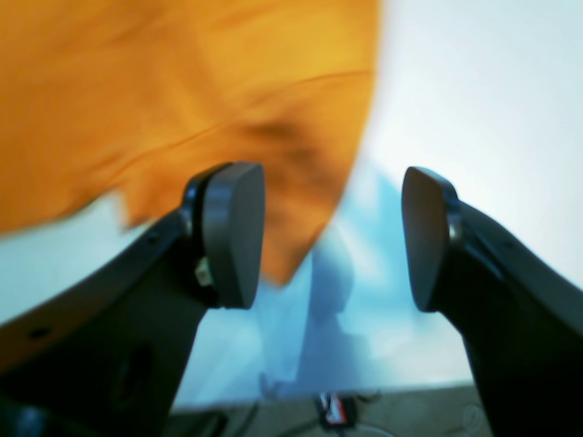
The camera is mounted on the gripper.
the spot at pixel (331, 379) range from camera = 18.9 cm.
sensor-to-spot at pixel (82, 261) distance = 24.4 cm.
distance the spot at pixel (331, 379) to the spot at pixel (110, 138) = 20.5 cm.
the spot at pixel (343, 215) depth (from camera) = 18.6 cm.
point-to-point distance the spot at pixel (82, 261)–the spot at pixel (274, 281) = 13.9 cm.
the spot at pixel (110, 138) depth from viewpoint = 23.1 cm.
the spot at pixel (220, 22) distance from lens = 20.3 cm.
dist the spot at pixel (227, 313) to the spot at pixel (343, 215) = 9.4 cm.
